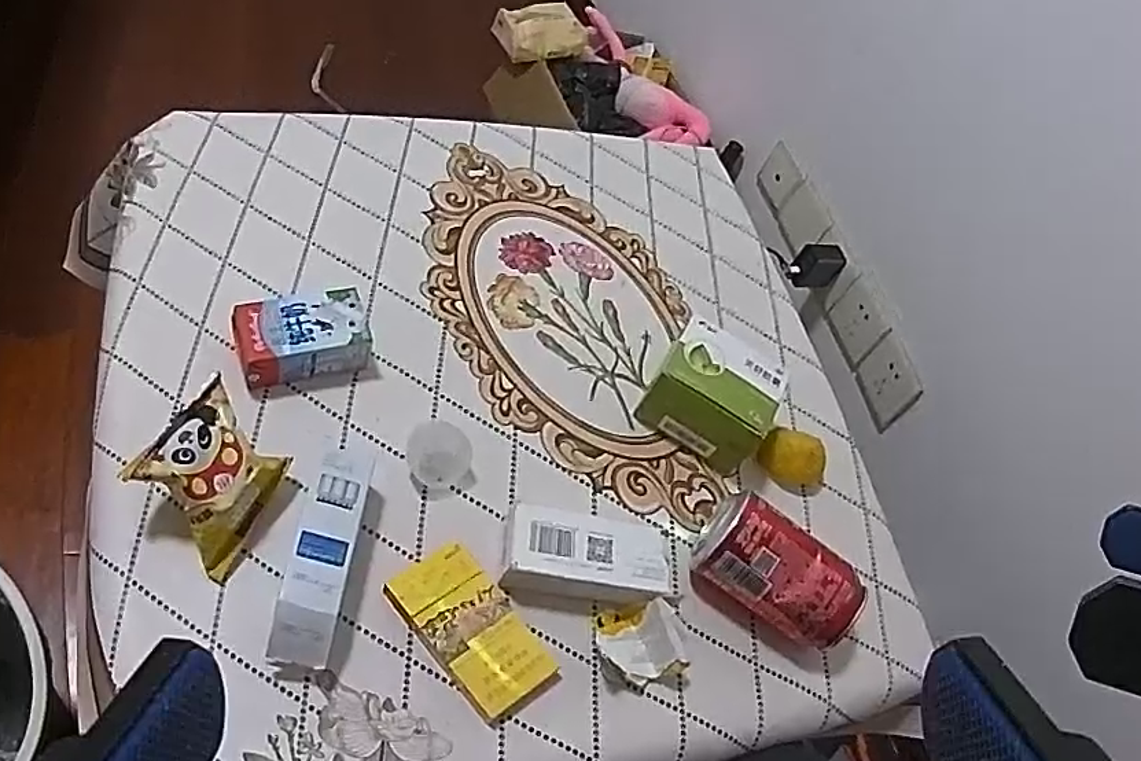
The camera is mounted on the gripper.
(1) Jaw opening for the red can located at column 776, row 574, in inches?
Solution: 2.5
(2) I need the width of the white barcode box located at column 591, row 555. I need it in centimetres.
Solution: 5.2
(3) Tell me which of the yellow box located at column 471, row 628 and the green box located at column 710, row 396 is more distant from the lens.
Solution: green box
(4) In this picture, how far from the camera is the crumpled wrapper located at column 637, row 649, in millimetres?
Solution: 498
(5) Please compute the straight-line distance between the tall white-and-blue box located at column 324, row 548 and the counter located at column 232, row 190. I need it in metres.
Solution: 0.323
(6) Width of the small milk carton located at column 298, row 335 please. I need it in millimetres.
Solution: 60
